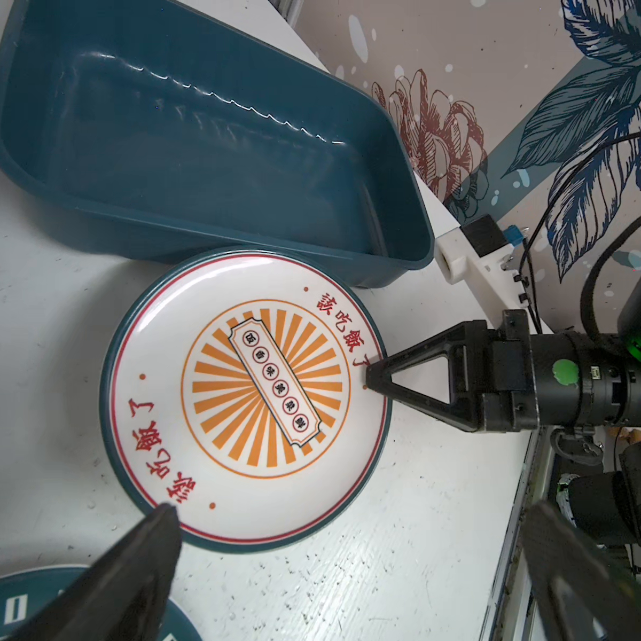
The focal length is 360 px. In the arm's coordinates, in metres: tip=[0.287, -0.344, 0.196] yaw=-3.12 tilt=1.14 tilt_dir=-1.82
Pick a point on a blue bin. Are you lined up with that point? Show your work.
Blue bin: at (180, 141)
Going straight down, the gripper lands at: (220, 551)
Error right in the picture ≈ -0.092 m
Error up in the picture ≈ 0.315 m
Picture right, in the arm's axes = (cos(yaw), sin(yaw)) = (cos(-3.12), sin(-3.12)) = (-1.000, -0.022)
Picture up, in the arm's axes = (-sin(yaw), cos(yaw)) = (0.022, -1.000)
Move = error right * picture right + error up * picture up = -0.092 * (-1.000, -0.022) + 0.315 * (0.022, -1.000) = (0.099, -0.313) m
Goal = tip + move = (0.287, -0.344) + (0.099, -0.313) = (0.386, -0.657) m
Length of the move = sqrt(0.099^2 + (-0.313)^2) = 0.328 m
Lined up (within 0.02 m)? 0.328 >= 0.02, so no
